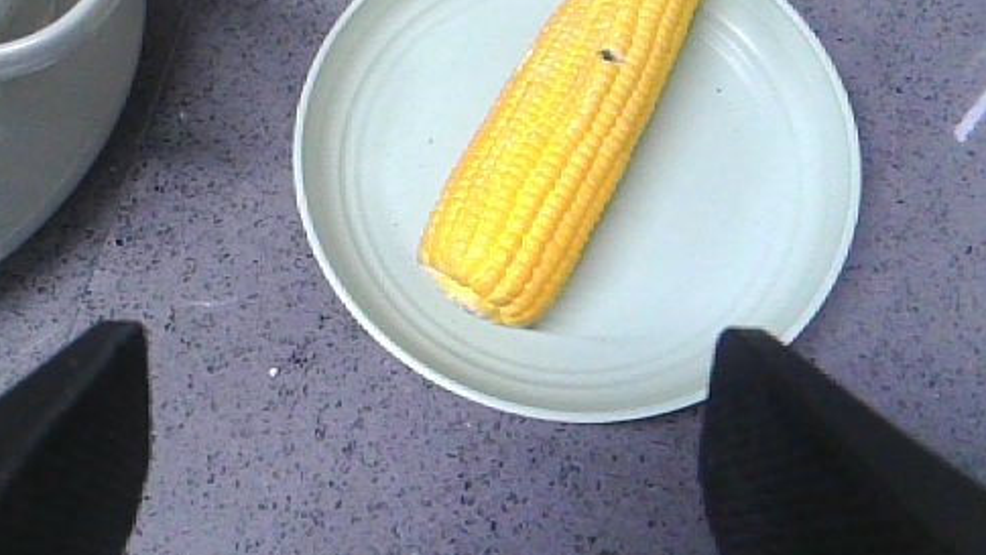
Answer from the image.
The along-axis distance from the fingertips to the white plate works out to 0.221 meters.
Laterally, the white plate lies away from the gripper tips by 0.104 meters to the right.
